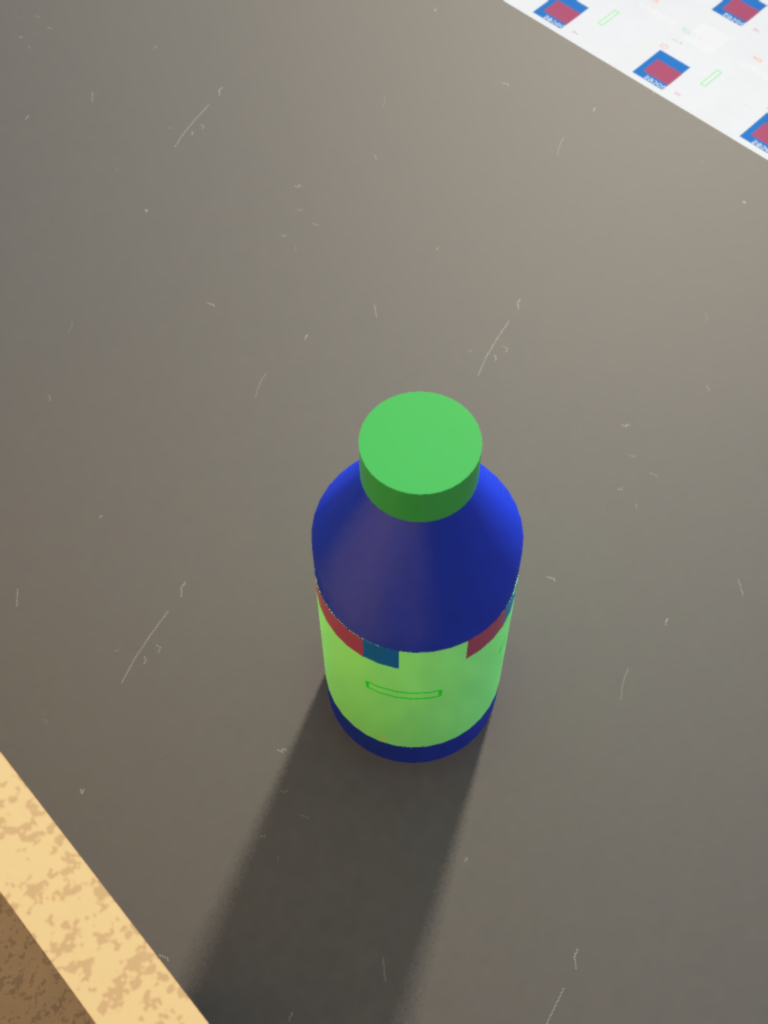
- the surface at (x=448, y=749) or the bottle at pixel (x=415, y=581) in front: the bottle at pixel (x=415, y=581)
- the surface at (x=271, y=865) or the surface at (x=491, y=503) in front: the surface at (x=491, y=503)
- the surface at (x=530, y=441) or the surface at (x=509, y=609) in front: the surface at (x=509, y=609)
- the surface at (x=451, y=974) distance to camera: 385 mm
